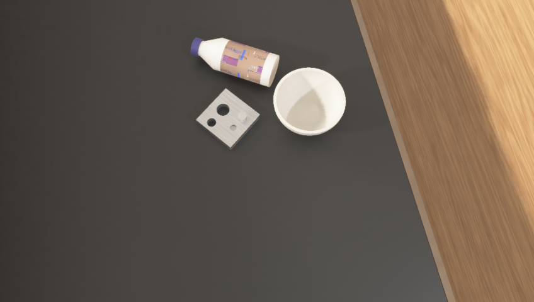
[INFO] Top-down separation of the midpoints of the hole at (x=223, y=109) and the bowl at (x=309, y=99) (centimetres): 14.1
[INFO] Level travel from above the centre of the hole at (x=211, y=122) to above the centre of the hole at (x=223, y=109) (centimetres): 2.9
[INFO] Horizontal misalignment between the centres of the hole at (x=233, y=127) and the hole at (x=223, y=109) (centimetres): 3.7
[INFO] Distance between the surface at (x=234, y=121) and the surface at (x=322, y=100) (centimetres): 15.1
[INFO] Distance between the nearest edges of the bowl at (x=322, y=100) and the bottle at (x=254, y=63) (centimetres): 2.1
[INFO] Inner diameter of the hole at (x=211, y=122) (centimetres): 1.5
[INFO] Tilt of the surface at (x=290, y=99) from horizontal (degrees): 46
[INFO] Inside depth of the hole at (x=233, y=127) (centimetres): 0.5
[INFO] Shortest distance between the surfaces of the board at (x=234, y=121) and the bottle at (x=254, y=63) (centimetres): 2.4
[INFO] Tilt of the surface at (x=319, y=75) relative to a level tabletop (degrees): 78
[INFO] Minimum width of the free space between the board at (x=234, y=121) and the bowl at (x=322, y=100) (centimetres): 3.4
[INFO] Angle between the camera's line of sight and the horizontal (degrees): 72
